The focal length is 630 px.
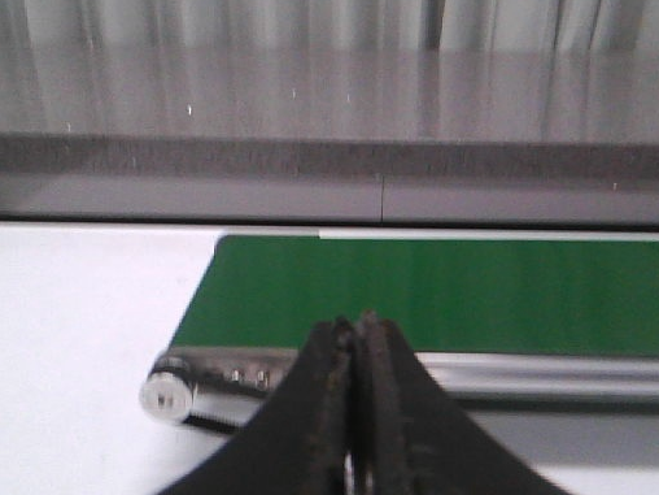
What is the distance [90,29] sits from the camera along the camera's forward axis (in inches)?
46.22

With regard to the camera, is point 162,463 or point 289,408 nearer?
point 289,408

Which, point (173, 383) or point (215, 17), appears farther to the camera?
point (215, 17)

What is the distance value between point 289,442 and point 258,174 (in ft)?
1.940

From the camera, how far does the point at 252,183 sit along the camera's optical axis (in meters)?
0.665

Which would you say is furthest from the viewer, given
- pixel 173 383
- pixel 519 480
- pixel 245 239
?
pixel 245 239

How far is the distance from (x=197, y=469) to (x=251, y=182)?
604 millimetres

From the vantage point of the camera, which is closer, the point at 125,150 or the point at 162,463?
the point at 162,463

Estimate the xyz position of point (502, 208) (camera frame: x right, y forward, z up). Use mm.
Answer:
(183, 663, 41)

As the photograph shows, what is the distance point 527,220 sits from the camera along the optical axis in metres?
0.668

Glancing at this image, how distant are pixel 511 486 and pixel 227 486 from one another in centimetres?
2.9

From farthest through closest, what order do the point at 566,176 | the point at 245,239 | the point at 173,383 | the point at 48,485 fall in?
the point at 566,176
the point at 245,239
the point at 48,485
the point at 173,383

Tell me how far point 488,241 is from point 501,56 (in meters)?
0.741

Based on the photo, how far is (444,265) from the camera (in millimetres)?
448

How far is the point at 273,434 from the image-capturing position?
7.9 cm

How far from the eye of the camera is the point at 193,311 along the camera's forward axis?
0.395 m

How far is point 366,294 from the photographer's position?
413mm

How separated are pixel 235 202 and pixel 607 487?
1.466ft

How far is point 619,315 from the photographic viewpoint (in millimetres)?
382

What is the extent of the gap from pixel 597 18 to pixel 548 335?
0.993 meters

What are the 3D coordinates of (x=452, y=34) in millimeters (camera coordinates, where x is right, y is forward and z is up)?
(228, 1159, 395)

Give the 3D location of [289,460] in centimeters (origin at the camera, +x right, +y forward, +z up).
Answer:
(-0.4, 7.3, -2.4)

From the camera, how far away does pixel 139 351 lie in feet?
1.574
